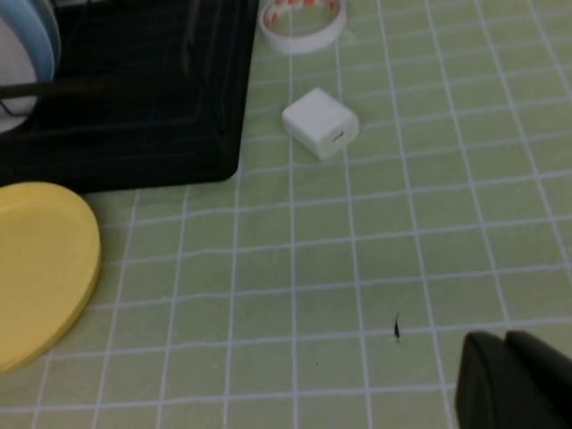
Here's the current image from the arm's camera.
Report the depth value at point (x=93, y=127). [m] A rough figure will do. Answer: 0.50 m
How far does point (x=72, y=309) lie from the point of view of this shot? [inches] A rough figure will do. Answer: 17 in
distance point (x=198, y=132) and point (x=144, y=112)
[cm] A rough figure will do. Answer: 8 cm
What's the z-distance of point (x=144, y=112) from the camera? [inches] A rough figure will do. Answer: 20 in
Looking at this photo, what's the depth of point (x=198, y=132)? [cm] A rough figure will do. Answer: 47 cm
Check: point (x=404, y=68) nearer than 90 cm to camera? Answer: yes
